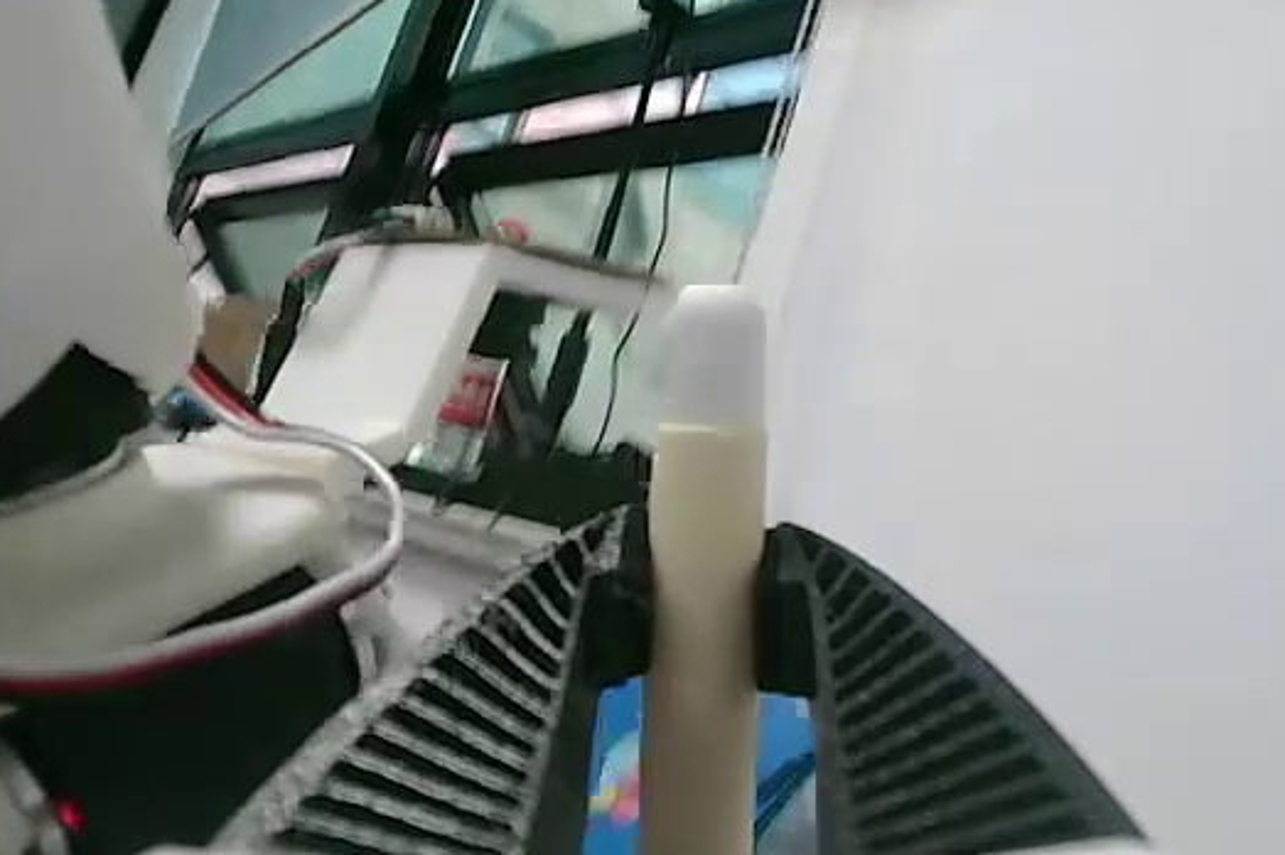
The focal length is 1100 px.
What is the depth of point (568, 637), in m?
0.101
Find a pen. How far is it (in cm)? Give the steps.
Pixel: (703, 667)
Opposite edges: (654, 599), (752, 602)
Span in pixels = sqrt((752 - 654)^2 + (602 - 599)^2) = 98 px
Actual span ≈ 1.1 cm
Depth = focal length * actual span / span in pixels = 1100 * 1.1 / 98 = 12.3 cm
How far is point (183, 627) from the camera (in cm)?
12.5
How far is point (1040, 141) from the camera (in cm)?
63.9
